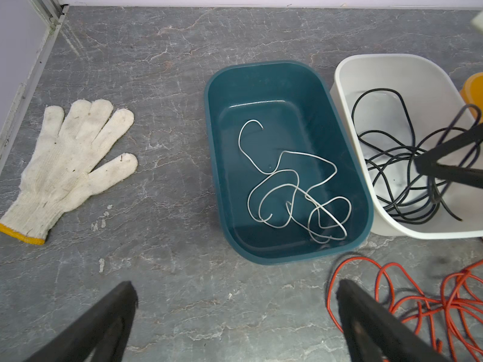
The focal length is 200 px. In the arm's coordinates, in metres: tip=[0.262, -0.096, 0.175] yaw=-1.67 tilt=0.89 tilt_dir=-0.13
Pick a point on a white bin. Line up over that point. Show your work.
White bin: at (406, 73)
Spot straight below the gripper: (224, 284)
Error right in the image ≈ 0.275 m
Error up in the image ≈ 0.270 m
Image right, in the arm's axes = (cos(yaw), sin(yaw)) = (cos(-1.67), sin(-1.67)) = (-0.099, -0.995)
Image up, in the arm's axes = (-sin(yaw), cos(yaw)) = (0.995, -0.099)
Move = error right × image right + error up × image up = 0.275 × (-0.099, -0.995) + 0.270 × (0.995, -0.099) = (0.241, -0.300) m
Goal = tip + move = (0.262, -0.096) + (0.241, -0.300) = (0.503, -0.396) m
Distance to move = √(0.241² + (-0.300)²) = 0.385 m
Lined up already (within 0.02 m)? 0.385 ≥ 0.02, so no
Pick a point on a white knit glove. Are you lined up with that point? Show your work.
White knit glove: at (58, 184)
Spot straight below the gripper: (224, 284)
Error right in the image ≈ -0.228 m
Error up in the image ≈ 0.116 m
Image right, in the arm's axes = (cos(yaw), sin(yaw)) = (cos(-1.67), sin(-1.67)) = (-0.099, -0.995)
Image up, in the arm's axes = (-sin(yaw), cos(yaw)) = (0.995, -0.099)
Move = error right × image right + error up × image up = -0.228 × (-0.099, -0.995) + 0.116 × (0.995, -0.099) = (0.138, 0.215) m
Goal = tip + move = (0.262, -0.096) + (0.138, 0.215) = (0.400, 0.119) m
Distance to move = √(0.138² + 0.215²) = 0.255 m
Lined up (within 0.02 m)? 0.255 ≥ 0.02, so no
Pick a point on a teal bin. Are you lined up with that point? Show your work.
Teal bin: at (277, 93)
Spot straight below the gripper: (224, 284)
Error right in the image ≈ 0.082 m
Error up in the image ≈ 0.255 m
Image right, in the arm's axes = (cos(yaw), sin(yaw)) = (cos(-1.67), sin(-1.67)) = (-0.099, -0.995)
Image up, in the arm's axes = (-sin(yaw), cos(yaw)) = (0.995, -0.099)
Move = error right × image right + error up × image up = 0.082 × (-0.099, -0.995) + 0.255 × (0.995, -0.099) = (0.246, -0.107) m
Goal = tip + move = (0.262, -0.096) + (0.246, -0.107) = (0.508, -0.203) m
Distance to move = √(0.246² + (-0.107)²) = 0.268 m
Lined up (within 0.02 m)? 0.268 ≥ 0.02, so no
